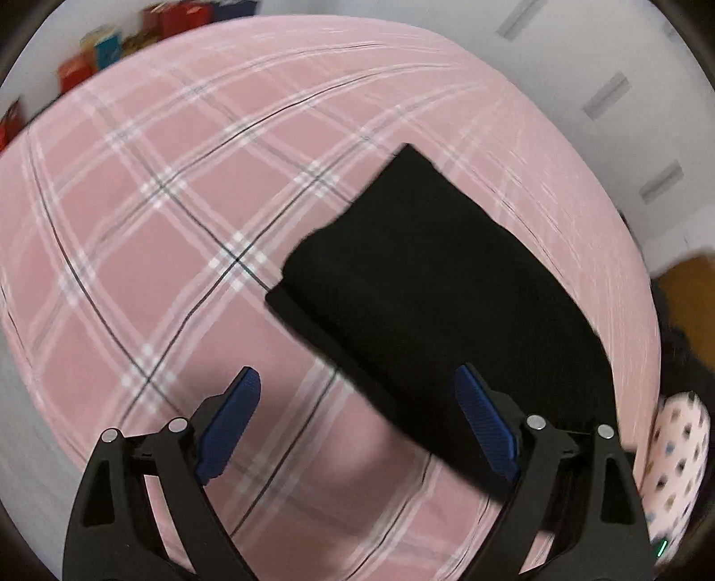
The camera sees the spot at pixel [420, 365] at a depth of 6in.
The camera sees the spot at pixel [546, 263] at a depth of 11in.
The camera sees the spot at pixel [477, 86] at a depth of 20in.
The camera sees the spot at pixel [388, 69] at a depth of 13in.
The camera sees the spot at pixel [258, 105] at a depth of 8in.
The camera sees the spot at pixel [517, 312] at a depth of 8in.
